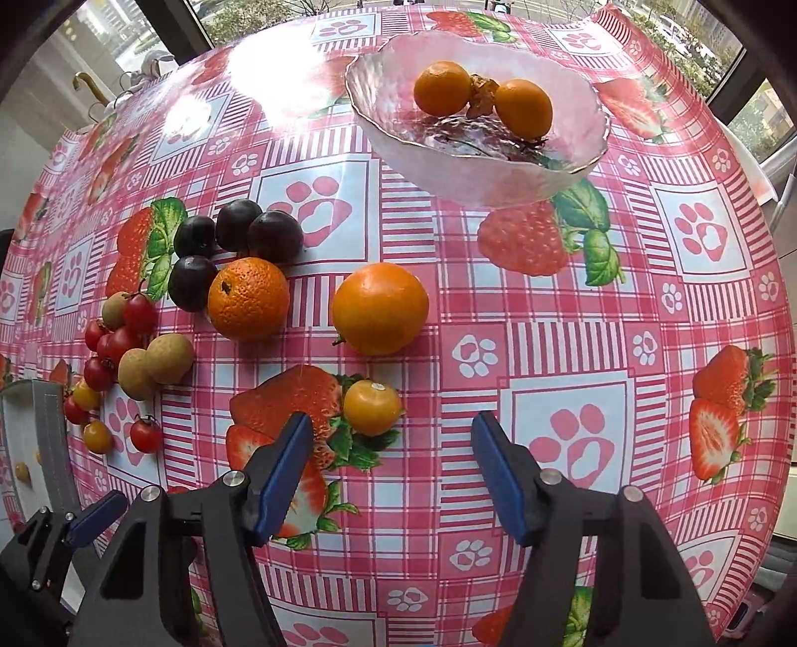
The arm sets a ruler down so it separates the mandarin at (247,297) from the yellow cherry tomato at (372,405). Which side of the ruler is the mandarin at (247,297) on in the image, right or left?
Answer:
left
If a tracker's offset is estimated x minus true x (rightward positive), and it put the estimate on the yellow cherry tomato at (372,405) when the truth was the mandarin at (247,297), is the offset negative or positive?
Answer:
positive
